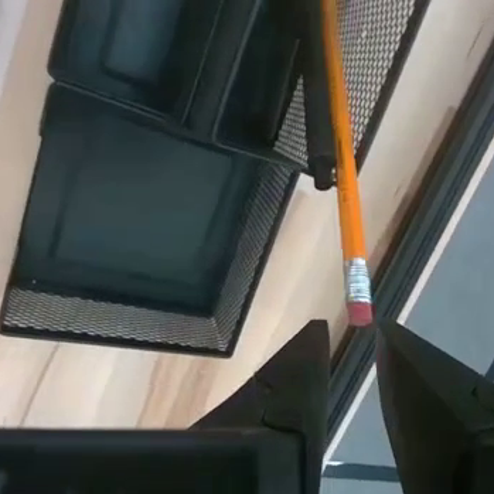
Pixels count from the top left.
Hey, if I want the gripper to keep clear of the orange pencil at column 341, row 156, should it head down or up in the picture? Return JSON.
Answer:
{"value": "down"}
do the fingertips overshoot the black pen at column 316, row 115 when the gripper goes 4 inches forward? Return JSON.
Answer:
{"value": true}
